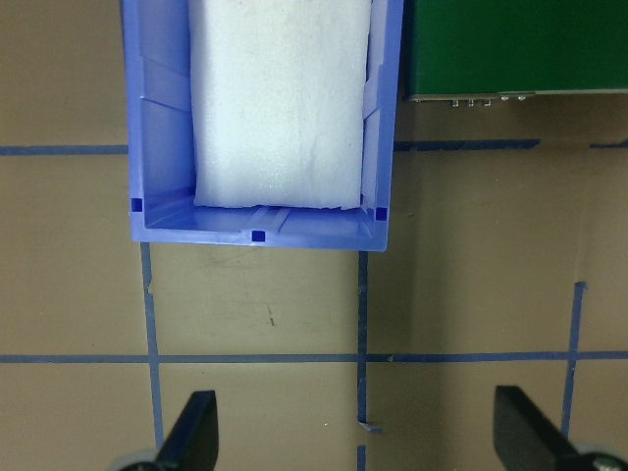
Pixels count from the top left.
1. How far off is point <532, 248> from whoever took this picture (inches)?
Approximately 19.6 inches.
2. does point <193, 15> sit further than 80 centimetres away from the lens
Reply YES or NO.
NO.
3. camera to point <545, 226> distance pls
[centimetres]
Approximately 49.4 centimetres.
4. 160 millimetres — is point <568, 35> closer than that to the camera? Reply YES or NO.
NO.
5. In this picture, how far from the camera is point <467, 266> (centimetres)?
Approximately 50.3 centimetres.
